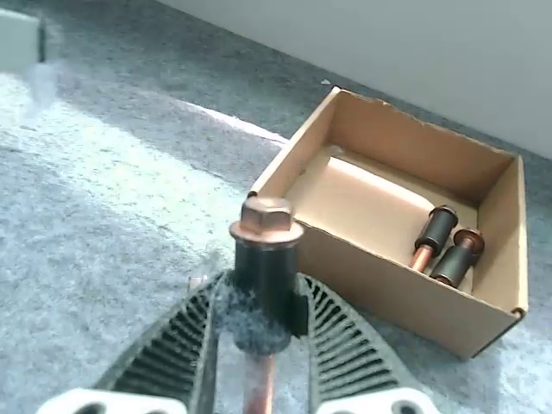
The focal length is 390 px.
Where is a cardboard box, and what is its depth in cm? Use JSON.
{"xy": [355, 133], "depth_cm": 33.1}
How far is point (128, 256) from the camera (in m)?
0.228
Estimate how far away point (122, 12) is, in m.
0.465
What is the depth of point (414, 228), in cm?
28.7
